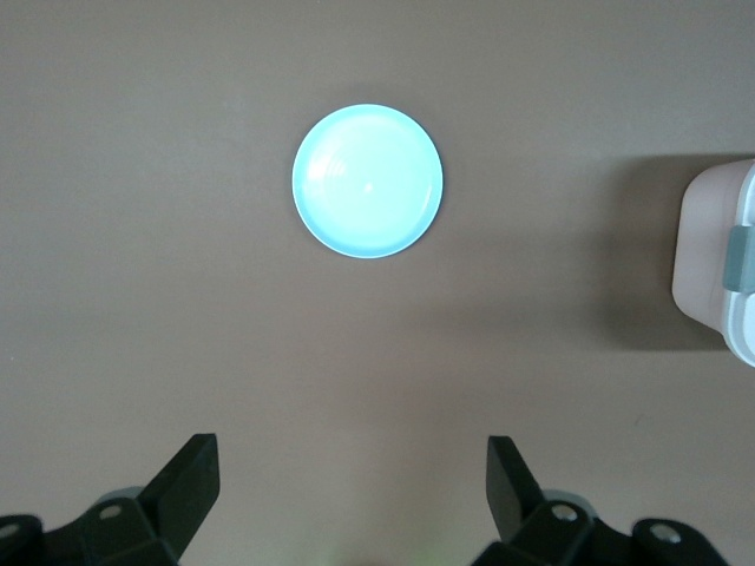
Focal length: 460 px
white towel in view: No
empty light blue plate visible: Yes
